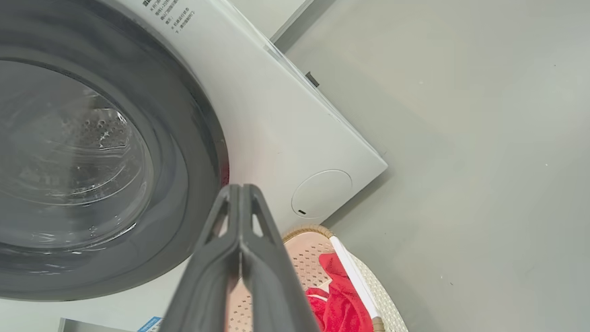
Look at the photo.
Query: From where this photo was taken, how far away is the spot at pixel (142, 209)? Answer in a sentence.
Result: The spot at pixel (142, 209) sits about 0.473 m away.
Query: From where this photo was taken, how far away is the spot at pixel (486, 74)? Answer in a sentence.
Result: The spot at pixel (486, 74) sits about 0.610 m away.
Query: From where this photo was taken, how far away is the spot at pixel (586, 32)? Answer in a sentence.
Result: The spot at pixel (586, 32) sits about 0.534 m away.
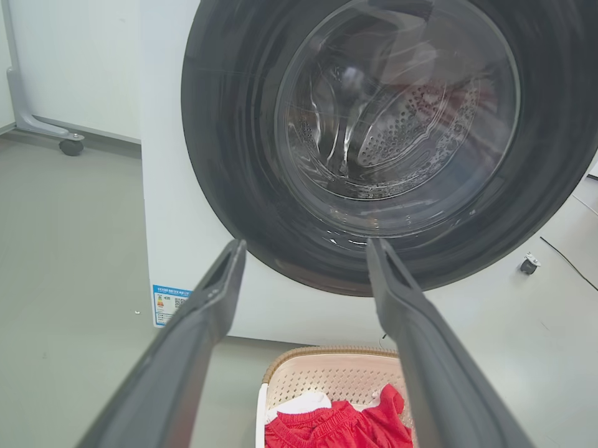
Query: From where this photo was taken, how far away is the spot at pixel (549, 280)? Answer in a sentence.
Result: The spot at pixel (549, 280) sits about 1.223 m away.
Query: From where this photo was taken, how far away is the spot at pixel (260, 278)? Answer in a sentence.
Result: The spot at pixel (260, 278) sits about 0.502 m away.
Query: From where this photo was taken, how far away is the spot at pixel (544, 386)? Answer in a sentence.
Result: The spot at pixel (544, 386) sits about 0.743 m away.
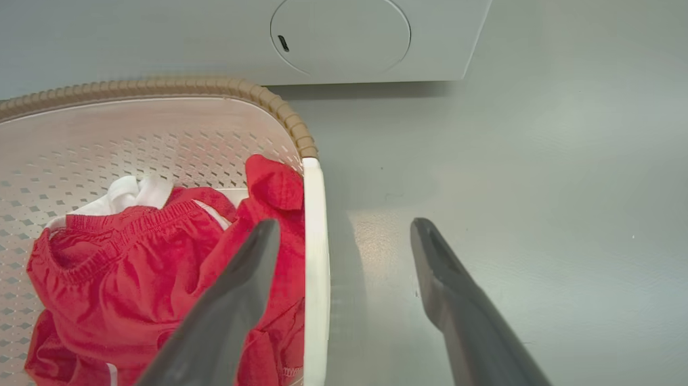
Query: From where this photo was taken, how far away is the spot at pixel (179, 286)? Answer in a sentence.
Result: The spot at pixel (179, 286) sits about 0.223 m away.
Query: From where this photo was taken, how far away is the spot at pixel (649, 330)? Answer in a sentence.
Result: The spot at pixel (649, 330) sits about 0.253 m away.
Query: From where this photo was taken, how far away is the spot at pixel (616, 81)? Answer in a sentence.
Result: The spot at pixel (616, 81) sits about 0.334 m away.
